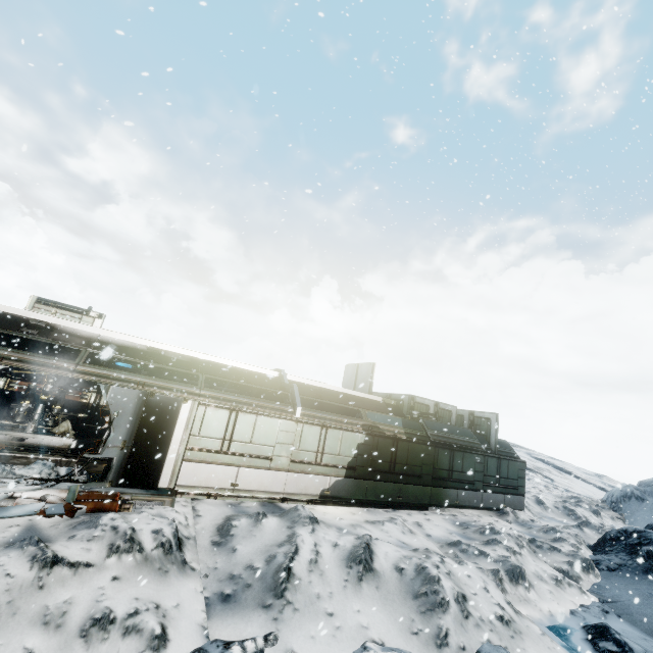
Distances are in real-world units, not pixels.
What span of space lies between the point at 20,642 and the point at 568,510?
25984 mm

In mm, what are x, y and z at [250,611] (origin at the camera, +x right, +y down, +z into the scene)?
(-1494, 5606, 6418)

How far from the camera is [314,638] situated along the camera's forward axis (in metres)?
6.15

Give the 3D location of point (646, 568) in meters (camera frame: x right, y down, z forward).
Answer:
(12.35, 9.35, 12.60)

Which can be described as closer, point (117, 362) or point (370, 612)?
point (370, 612)

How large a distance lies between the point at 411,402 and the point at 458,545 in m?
7.36

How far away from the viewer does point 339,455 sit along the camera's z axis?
1286cm

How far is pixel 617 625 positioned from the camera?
953 cm

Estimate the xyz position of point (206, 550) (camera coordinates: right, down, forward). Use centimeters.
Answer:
(-293, 547, 798)

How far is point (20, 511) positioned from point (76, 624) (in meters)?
3.29

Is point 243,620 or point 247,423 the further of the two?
point 247,423

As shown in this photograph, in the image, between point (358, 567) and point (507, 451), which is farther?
point (507, 451)

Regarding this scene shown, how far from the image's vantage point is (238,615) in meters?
6.31

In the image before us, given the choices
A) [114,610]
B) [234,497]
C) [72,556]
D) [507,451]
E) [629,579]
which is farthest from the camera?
[507,451]

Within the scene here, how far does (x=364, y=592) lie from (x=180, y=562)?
4230 millimetres

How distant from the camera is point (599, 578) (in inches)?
483

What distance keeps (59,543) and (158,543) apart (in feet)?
5.74

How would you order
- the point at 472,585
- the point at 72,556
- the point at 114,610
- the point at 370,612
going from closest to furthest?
the point at 114,610 → the point at 72,556 → the point at 370,612 → the point at 472,585

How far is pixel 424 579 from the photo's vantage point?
26.8 ft

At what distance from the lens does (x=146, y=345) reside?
1273 centimetres

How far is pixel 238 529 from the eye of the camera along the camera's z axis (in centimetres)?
866

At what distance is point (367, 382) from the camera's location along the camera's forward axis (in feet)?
70.1

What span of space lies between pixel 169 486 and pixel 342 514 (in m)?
5.95
